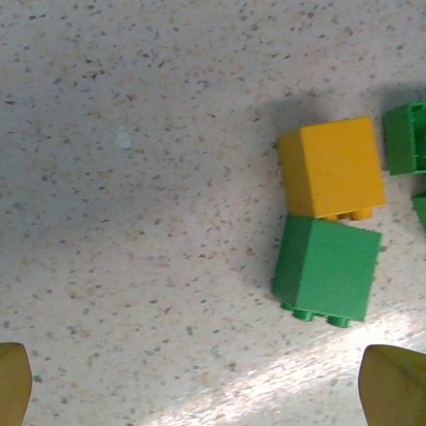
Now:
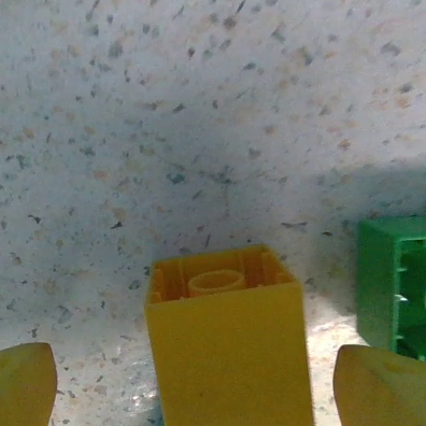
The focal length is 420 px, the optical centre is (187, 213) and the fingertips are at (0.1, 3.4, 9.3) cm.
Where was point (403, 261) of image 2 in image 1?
[414, 116]
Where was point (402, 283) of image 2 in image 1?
[414, 128]
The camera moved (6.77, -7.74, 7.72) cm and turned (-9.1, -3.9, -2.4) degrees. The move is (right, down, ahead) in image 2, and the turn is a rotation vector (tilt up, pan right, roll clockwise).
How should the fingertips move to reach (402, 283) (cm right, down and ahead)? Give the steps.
Same point in image 1: (414, 128)
Lens distortion: small
Corrected for the turn = (414, 128) rotated by (9.1, 3.9, 2.4) degrees = (469, 62)
Shift in y = 62 - 283 = -221 px
Pixels from centre = 62 - 213 = -151 px
Depth = (focal length * move down - pixels from centre * move ahead) / shift = (420 * (-7.74) - (-151) * 7.72) / (-221) = (-3250.8 - (-1165.72)) / (-221) = -2085.08 / (-221) = 9.4 cm
Right of the camera = (x - centre x) * depth / focal length = (402 - 187) * 9.4 / 420 = 4.8 cm
Down from the camera = (y - centre y) * depth / focal length = (283 - 213) * 9.4 / 420 = 1.6 cm
From the fingertips = (right, down, depth) - fingertips = (4.8, 1.6, 9.4) - (0.1, 3.4, 9.3) = (4.7, -1.8, 0.1) cm
Between the fingers? maybe
